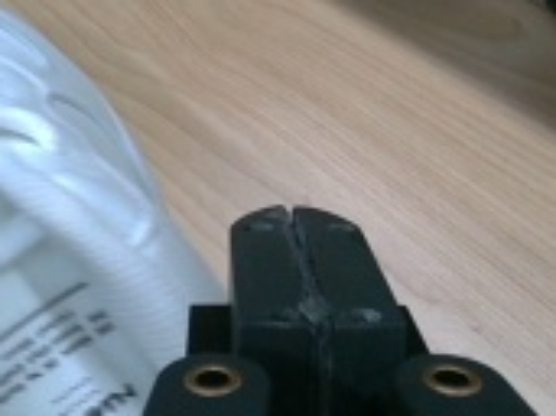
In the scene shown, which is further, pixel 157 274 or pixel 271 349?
pixel 157 274

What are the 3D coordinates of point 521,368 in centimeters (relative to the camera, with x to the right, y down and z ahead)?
(6.3, 4.2, 18.6)

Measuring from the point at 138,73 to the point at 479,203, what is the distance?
0.138 m

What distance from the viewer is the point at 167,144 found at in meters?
0.251

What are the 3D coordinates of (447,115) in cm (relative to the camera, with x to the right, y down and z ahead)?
(5.4, -3.0, 23.5)

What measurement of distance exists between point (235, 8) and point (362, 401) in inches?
8.95

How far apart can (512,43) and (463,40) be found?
1.6cm

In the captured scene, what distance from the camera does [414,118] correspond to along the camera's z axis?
0.777 ft

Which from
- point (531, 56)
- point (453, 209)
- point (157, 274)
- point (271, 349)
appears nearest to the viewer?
point (271, 349)

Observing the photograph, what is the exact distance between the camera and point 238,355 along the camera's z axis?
0.081m

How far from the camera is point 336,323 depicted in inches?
3.18

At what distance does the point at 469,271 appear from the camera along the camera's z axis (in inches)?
8.02

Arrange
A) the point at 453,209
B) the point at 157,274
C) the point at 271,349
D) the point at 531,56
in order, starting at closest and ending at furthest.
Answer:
1. the point at 271,349
2. the point at 157,274
3. the point at 453,209
4. the point at 531,56

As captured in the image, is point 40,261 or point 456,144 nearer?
point 40,261

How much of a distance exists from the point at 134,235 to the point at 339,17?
0.168 metres

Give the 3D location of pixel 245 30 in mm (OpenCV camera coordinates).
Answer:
(-13, -68, 274)

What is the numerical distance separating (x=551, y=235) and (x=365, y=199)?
0.054 meters

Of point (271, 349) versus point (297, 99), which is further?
point (297, 99)

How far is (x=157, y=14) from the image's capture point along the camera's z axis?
0.290m

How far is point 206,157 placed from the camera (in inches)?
9.63

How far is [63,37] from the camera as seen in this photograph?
29.4 cm

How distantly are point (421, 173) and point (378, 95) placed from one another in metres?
0.036

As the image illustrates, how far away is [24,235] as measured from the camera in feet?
0.454
